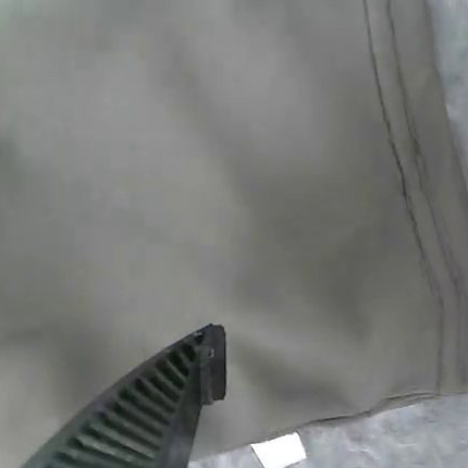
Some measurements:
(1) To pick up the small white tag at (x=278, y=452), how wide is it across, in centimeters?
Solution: 1.1 centimeters.
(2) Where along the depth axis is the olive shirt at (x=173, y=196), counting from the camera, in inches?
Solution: 6.5 inches.
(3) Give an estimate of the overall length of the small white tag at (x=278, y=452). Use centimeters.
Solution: 1.7 centimeters.
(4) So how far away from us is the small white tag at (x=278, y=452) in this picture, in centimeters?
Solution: 17.2 centimeters.
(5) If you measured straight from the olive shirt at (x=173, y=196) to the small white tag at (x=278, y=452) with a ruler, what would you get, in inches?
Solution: 3.8 inches.
